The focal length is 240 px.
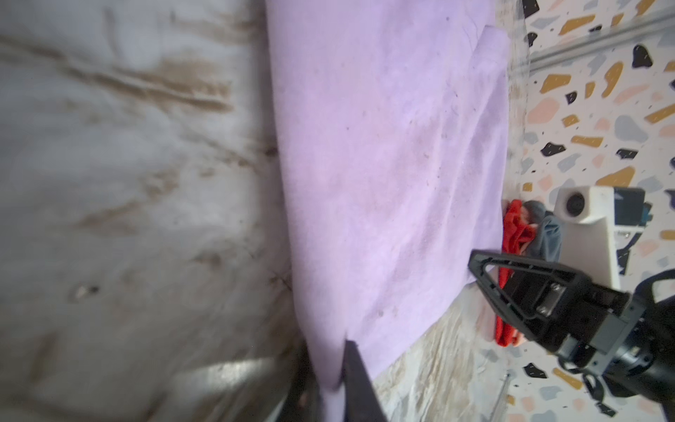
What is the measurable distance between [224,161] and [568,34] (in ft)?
2.596

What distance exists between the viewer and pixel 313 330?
86 millimetres

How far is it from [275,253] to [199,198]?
0.029 m

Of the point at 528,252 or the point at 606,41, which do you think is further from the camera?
the point at 606,41

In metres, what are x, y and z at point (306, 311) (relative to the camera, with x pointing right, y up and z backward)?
(-0.010, -0.030, -0.085)

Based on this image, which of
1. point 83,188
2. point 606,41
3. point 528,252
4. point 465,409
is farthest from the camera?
point 606,41

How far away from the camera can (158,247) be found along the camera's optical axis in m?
0.058

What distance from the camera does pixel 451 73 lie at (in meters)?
0.143

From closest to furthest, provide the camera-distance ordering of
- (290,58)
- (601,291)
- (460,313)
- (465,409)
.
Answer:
(290,58), (601,291), (460,313), (465,409)

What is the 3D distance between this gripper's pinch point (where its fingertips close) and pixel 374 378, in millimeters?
52

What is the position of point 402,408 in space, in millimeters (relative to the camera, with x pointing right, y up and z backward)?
(47, -119, -162)

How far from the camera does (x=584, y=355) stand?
17.8cm

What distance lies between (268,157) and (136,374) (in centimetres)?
6.2

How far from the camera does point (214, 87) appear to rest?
0.208 ft

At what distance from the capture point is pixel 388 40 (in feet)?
0.311

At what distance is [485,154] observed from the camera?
8.13 inches

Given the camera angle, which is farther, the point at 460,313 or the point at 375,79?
the point at 460,313

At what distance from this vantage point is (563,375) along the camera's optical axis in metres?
0.529

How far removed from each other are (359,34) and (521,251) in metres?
0.449

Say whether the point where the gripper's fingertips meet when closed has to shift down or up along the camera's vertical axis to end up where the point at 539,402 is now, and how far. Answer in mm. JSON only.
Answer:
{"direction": "down", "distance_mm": 345}

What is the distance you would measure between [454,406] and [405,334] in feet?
0.603

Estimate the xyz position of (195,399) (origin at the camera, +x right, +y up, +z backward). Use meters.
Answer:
(-0.039, -0.047, -0.066)

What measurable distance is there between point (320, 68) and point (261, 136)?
2.7 cm

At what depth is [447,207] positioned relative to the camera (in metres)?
0.160

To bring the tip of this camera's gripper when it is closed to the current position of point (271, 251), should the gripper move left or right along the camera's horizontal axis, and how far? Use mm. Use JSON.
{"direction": "left", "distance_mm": 20}

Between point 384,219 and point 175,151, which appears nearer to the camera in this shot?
point 175,151

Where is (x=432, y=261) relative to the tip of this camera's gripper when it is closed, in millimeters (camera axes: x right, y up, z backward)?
(66, 26, -60)
